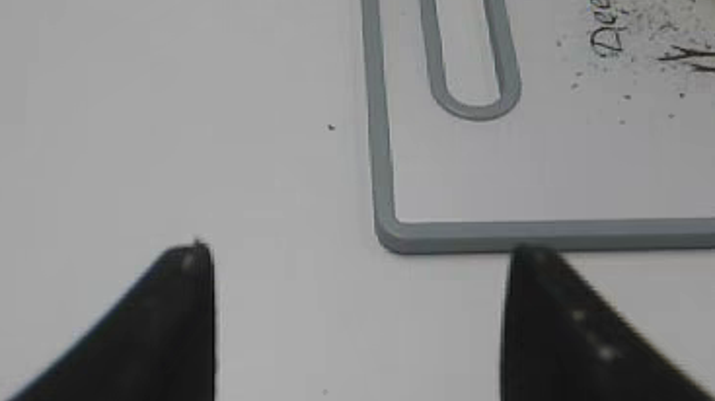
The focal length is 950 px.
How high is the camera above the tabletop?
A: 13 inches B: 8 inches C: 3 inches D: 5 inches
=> A
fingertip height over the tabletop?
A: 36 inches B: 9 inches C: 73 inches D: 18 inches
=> B
